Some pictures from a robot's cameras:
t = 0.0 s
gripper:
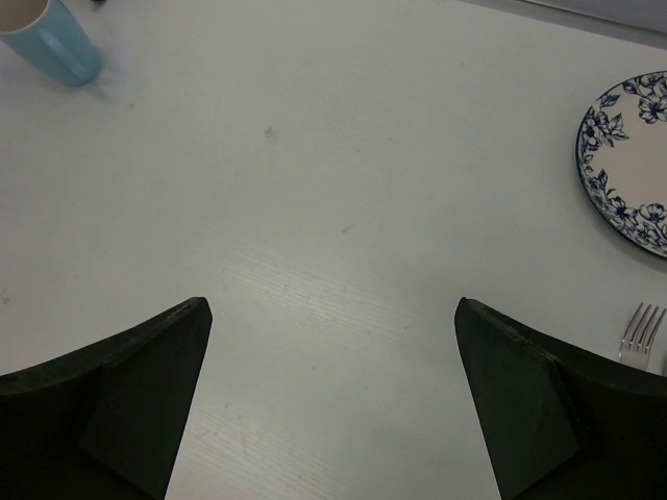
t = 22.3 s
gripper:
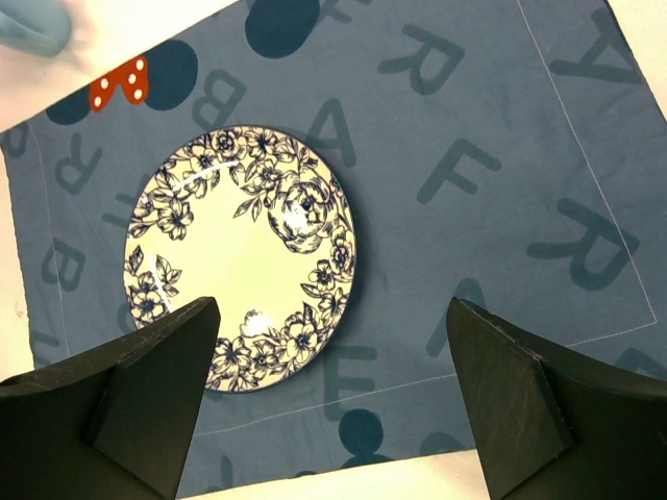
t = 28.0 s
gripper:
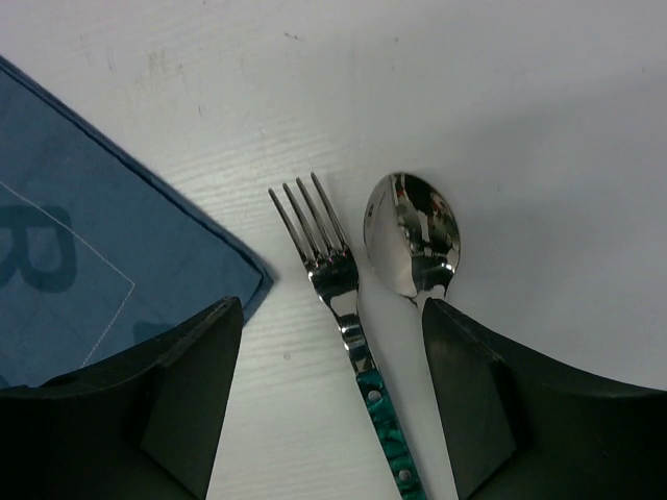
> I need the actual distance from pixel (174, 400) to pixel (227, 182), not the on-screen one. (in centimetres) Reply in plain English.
I get 12.7 cm.
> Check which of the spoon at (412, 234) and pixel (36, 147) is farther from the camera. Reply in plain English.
Pixel (36, 147), it's more distant.
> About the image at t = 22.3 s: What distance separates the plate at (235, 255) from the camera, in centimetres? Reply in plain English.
It's 34.5 cm away.
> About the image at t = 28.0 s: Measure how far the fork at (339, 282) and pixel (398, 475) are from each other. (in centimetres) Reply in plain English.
It comes to 10.3 cm.
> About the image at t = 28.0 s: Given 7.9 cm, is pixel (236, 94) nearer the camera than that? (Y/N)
N
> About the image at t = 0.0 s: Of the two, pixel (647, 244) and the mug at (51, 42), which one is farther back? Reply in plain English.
That would be the mug at (51, 42).
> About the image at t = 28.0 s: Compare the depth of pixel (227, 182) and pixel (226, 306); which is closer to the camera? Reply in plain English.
I'd say pixel (226, 306).
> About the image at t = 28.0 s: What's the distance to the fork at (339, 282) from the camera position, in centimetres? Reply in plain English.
Estimated at 19.6 cm.
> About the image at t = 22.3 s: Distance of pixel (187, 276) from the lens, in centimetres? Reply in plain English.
Close to 35.9 cm.
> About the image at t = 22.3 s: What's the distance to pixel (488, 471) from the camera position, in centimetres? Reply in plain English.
10.9 cm from the camera.
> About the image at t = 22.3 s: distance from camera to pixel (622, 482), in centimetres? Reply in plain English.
Depth: 6.1 cm.
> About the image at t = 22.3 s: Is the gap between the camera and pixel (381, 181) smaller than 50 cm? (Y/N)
Y
